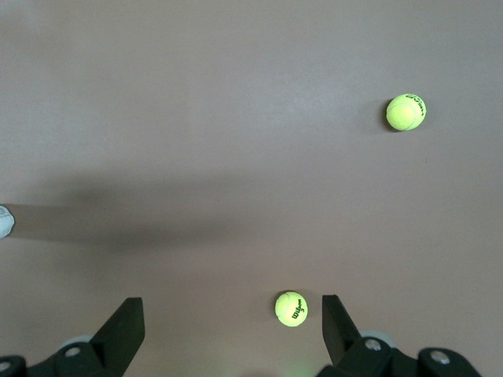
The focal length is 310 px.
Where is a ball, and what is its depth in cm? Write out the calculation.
Location: (405, 111)
Edges: (393, 99), (418, 124)
Apparent size = √((418 − 393)² + (124 − 99)²) = 35 px
True size ≈ 6.4 cm
Distance from the camera = focal length × true size / apparent size = 310 × 6.4 / 35 = 56.7 cm
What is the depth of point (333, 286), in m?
0.666
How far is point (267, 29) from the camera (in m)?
0.571
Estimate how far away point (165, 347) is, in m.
0.697
